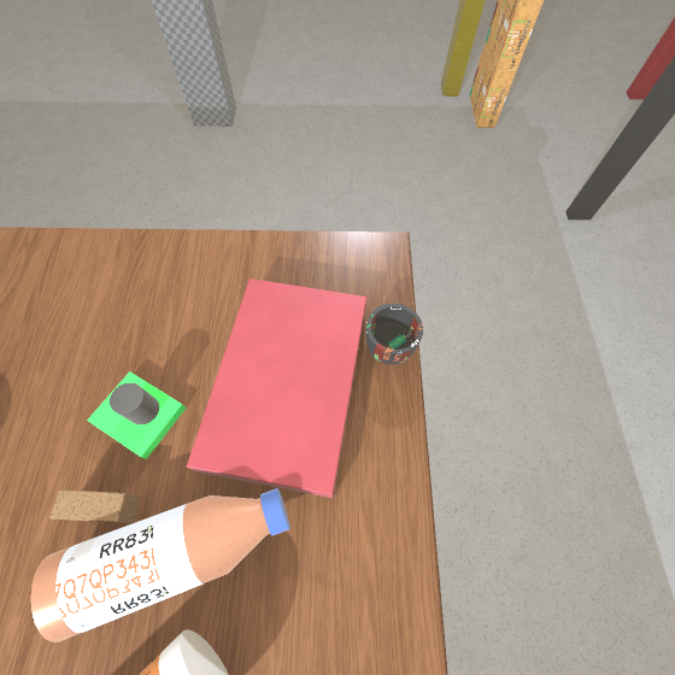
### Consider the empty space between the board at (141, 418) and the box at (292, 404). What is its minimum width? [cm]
3

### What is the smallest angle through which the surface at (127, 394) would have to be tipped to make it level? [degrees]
0

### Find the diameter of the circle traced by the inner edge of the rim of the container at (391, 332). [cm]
4

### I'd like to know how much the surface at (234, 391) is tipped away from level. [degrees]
0

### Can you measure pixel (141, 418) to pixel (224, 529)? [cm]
12

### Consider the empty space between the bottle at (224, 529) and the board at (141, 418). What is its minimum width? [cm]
5

